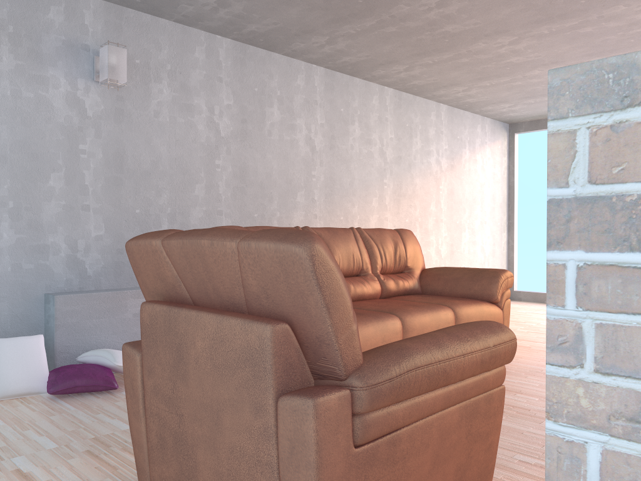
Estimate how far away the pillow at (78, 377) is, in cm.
323.7
